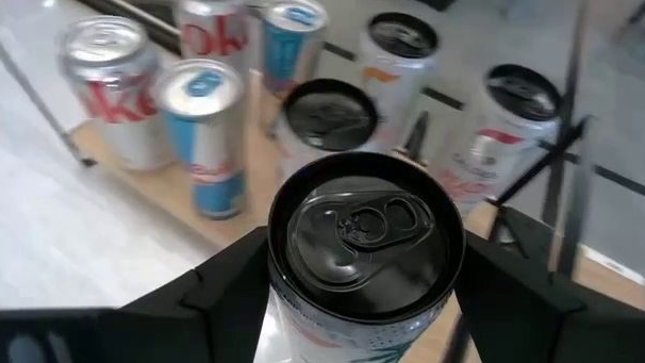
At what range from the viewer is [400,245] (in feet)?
0.313

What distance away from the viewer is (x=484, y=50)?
84.87 inches

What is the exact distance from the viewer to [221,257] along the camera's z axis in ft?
0.270

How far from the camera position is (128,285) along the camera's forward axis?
0.290 m

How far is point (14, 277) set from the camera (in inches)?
11.18

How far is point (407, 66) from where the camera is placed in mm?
236

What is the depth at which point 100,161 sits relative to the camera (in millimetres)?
349

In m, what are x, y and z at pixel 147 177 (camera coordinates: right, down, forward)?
(-0.170, -0.004, 0.337)

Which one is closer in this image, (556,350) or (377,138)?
(556,350)

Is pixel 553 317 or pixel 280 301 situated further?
pixel 280 301

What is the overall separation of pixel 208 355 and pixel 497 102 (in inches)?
8.91

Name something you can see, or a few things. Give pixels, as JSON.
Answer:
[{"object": "thin black post", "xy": [566, 129]}]

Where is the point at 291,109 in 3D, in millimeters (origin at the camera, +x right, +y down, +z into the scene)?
(-17, -40, 191)

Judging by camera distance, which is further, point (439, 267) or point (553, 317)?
point (439, 267)

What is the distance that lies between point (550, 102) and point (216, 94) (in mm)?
221

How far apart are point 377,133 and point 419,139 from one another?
0.266m

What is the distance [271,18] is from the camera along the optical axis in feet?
0.904

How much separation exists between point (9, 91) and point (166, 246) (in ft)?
1.071
